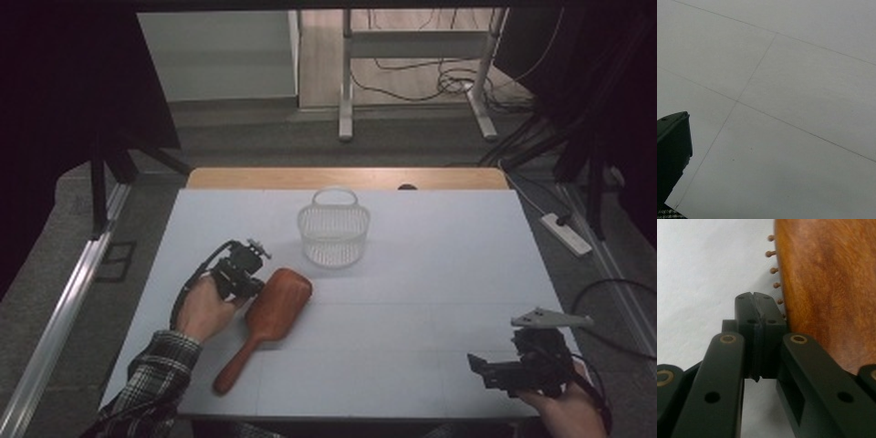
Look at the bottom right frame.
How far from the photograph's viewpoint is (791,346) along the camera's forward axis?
0.078 meters

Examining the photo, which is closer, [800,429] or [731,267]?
[800,429]

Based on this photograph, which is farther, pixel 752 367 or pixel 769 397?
pixel 769 397

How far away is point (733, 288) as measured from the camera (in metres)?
0.125

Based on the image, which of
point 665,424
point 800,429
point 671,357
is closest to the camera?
point 665,424

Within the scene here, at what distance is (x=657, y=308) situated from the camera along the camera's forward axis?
0.397 feet

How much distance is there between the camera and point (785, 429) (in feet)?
0.418

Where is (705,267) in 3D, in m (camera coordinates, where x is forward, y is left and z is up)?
(0.124, 0.040, 0.039)

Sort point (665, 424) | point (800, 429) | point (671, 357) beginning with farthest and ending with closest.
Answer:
point (671, 357) → point (800, 429) → point (665, 424)

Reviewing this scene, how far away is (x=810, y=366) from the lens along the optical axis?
0.223 ft

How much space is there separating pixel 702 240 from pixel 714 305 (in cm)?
4.3

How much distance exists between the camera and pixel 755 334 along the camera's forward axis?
3.40 inches

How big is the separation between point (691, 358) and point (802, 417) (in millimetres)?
82

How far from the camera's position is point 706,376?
0.059 meters

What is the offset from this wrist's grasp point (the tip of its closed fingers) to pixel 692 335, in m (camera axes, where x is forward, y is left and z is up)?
(0.016, 0.037, -0.009)

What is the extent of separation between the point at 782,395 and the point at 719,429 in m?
0.046

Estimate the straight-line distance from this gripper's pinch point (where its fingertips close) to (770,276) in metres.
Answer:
0.037

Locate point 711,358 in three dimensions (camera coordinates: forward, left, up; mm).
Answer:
(67, 19, -11)

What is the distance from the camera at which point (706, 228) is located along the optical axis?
0.124 metres

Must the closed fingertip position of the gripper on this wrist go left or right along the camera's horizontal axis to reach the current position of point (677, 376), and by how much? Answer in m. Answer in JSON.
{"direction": "left", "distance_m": 0.019}

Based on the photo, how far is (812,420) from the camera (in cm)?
6.1

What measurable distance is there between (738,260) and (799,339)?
0.230 feet

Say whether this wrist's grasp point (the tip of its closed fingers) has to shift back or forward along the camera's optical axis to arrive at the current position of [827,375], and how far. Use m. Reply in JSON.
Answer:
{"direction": "back", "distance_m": 0.043}

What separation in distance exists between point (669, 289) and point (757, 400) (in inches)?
3.60

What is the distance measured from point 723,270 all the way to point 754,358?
0.217 ft

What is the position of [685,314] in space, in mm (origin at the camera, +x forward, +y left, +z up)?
(123, 52, 9)

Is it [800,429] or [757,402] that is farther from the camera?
[757,402]
